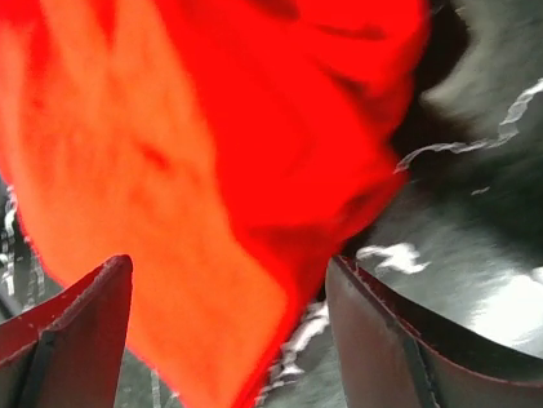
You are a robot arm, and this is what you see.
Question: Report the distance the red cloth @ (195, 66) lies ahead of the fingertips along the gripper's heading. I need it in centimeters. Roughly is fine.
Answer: Roughly 6 centimetres

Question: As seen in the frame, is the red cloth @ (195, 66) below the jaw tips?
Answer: No

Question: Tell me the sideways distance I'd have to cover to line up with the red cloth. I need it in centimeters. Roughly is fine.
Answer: Left: 1 centimetre

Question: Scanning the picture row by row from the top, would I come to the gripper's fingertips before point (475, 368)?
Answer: Yes

